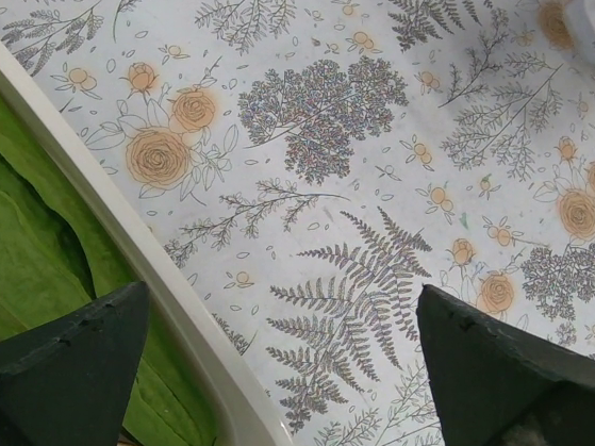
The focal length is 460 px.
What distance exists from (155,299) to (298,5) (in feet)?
0.800

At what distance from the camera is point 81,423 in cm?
9.9

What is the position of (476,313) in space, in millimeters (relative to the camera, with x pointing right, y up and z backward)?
(45, -23, -115)

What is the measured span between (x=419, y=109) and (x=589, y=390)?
0.311m

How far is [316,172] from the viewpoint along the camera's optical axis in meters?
0.317

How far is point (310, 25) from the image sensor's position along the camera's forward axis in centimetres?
34.2

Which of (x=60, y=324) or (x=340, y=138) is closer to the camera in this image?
(x=60, y=324)

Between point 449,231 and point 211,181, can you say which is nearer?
point 211,181

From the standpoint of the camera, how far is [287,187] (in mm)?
308

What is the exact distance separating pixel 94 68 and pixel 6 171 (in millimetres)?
121

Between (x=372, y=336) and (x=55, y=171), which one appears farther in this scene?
(x=372, y=336)

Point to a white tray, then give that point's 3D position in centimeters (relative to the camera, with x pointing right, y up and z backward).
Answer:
(152, 252), at (-6.3, -1.3, -19.6)

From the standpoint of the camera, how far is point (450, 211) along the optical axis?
13.35 inches

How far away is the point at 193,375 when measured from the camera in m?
0.233

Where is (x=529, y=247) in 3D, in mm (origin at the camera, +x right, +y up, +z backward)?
(177, -19, -351)

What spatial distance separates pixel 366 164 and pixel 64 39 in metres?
0.215

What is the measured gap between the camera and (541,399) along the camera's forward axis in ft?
0.250

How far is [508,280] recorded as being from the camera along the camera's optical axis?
1.114ft
